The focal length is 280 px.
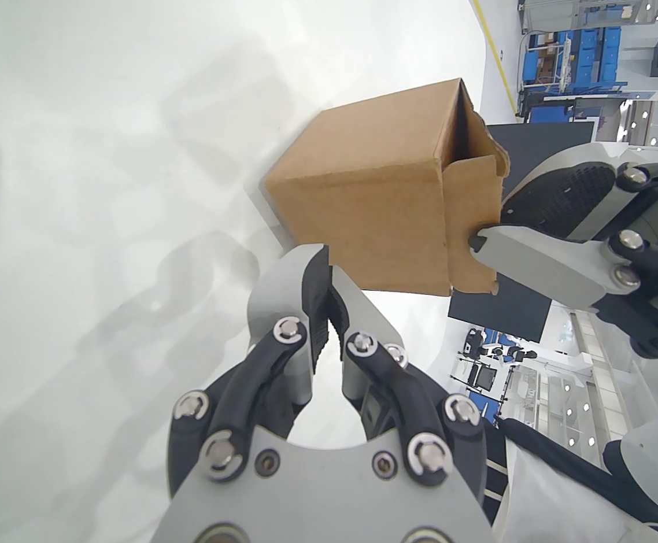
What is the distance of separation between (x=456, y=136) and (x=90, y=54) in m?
0.148

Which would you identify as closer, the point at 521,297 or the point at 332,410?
the point at 332,410

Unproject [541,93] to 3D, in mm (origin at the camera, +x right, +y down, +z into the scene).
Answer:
(4198, -3518, 5159)

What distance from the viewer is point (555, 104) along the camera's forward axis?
5.184m

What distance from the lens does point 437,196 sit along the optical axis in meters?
0.107

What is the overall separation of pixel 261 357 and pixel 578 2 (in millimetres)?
6670

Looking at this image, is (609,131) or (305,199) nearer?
(305,199)

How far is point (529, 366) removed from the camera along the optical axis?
6032 mm

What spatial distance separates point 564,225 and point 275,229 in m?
0.139

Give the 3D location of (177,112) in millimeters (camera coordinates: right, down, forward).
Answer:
(-60, -63, 106)

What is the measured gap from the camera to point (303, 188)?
12.8 centimetres

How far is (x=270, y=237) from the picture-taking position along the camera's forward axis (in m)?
0.158

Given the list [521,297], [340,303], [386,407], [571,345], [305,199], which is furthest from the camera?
[571,345]

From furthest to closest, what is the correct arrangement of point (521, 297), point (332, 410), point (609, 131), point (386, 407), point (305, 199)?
point (609, 131)
point (521, 297)
point (332, 410)
point (305, 199)
point (386, 407)

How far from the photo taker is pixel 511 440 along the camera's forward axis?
655 millimetres

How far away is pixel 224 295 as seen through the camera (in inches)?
5.49

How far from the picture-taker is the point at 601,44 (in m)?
4.376

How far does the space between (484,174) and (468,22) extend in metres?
0.422

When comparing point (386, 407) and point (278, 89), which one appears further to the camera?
point (278, 89)

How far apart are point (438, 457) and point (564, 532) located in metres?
0.799

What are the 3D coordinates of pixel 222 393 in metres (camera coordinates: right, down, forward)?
(-0.030, 0.034, 0.076)

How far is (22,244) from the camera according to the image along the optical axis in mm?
76

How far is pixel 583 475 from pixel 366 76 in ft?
2.858
